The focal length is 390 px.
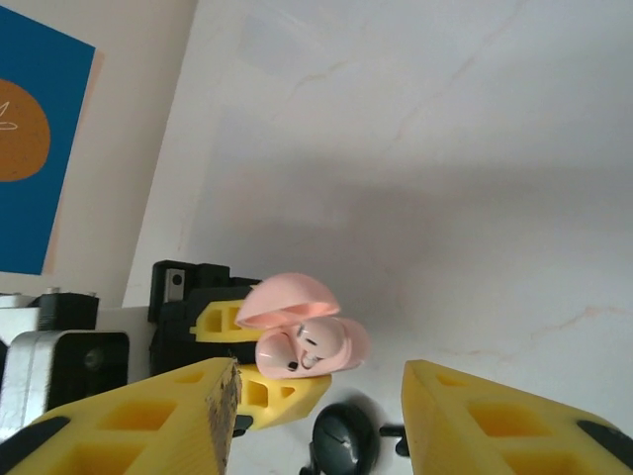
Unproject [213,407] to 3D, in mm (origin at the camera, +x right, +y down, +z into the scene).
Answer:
(-19, 33, 74)

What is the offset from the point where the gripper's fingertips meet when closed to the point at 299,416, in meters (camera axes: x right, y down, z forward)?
(-0.008, 0.047, 0.080)

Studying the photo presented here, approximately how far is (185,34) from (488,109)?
28.51 inches

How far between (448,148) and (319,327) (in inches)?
6.48

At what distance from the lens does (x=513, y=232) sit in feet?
0.680

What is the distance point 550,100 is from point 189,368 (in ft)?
0.723

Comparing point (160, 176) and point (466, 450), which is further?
point (160, 176)

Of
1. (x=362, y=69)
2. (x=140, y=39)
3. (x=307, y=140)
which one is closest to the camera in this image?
(x=362, y=69)

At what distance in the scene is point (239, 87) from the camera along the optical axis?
1.635 ft

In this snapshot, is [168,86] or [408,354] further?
[168,86]

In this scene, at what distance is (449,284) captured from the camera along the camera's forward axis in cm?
23.0

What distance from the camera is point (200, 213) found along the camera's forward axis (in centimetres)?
51.9

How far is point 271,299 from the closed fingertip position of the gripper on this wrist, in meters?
0.059

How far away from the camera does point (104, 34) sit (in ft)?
2.234

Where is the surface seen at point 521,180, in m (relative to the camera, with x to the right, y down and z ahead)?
(0.113, -0.030, 0.209)

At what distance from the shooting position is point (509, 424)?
2.73 inches

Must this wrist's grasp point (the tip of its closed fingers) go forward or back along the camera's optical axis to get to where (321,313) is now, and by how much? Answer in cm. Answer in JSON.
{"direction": "forward", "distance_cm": 5.4}

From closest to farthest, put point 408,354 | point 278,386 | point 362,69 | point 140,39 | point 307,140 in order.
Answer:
point 278,386, point 408,354, point 362,69, point 307,140, point 140,39

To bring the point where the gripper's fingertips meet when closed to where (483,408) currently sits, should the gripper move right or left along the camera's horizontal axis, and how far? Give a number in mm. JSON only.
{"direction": "right", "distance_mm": 29}

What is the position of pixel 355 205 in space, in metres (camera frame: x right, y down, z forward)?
(0.033, -0.024, 0.301)

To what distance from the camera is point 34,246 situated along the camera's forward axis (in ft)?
2.178

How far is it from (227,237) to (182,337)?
0.264m

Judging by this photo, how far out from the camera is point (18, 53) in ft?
2.012

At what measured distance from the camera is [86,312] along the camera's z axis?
169mm

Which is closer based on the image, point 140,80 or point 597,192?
point 597,192

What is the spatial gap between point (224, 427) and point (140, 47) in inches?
31.87

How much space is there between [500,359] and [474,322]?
0.023 meters
